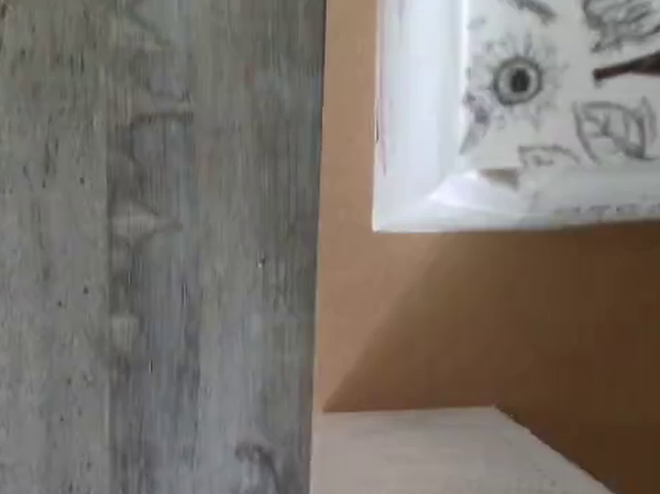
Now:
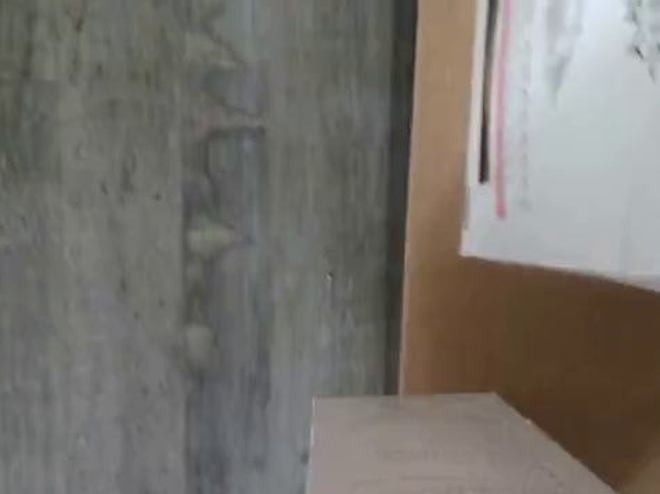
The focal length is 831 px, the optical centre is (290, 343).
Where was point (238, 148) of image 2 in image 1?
[165, 133]
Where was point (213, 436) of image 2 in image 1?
[140, 429]
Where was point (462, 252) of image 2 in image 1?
[374, 226]
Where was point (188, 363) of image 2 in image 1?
[114, 352]
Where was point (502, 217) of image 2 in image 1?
[386, 167]
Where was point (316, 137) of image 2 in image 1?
[243, 120]
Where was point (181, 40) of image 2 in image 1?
[106, 23]
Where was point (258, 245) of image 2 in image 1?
[184, 231]
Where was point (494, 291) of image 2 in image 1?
[408, 264]
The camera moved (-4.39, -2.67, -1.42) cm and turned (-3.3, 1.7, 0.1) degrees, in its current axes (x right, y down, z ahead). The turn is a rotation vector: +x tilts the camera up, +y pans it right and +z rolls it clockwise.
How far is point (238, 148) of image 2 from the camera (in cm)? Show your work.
Match in image 1: (165, 133)
Lens distortion: small
With the camera's turn undone = (165, 133) rotated by (3.3, -1.7, -0.1) degrees = (137, 80)
Disparity in x = 137 - 238 = -101 px
Pixels from centre = 137 - 290 = -153 px
Depth = (focal length × move right - pixels from centre × move ahead) / disparity = (831 × (-4.39) - (-153) × (-1.42)) / (-101) = (-3648.09 - 217.26) / (-101) = -3865.35 / (-101) = 38.3 cm
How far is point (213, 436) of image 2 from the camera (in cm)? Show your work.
Match in image 1: (140, 429)
Lens distortion: small
With the camera's turn undone = (140, 429) rotated by (3.3, -1.7, -0.1) degrees = (115, 381)
Disparity in x = 115 - 213 = -98 px
Pixels from centre = 115 - 290 = -175 px
Depth = (focal length × move right - pixels from centre × move ahead) / disparity = (831 × (-4.39) - (-175) × (-1.42)) / (-98) = (-3648.09 - 248.5) / (-98) = -3896.59 / (-98) = 39.8 cm
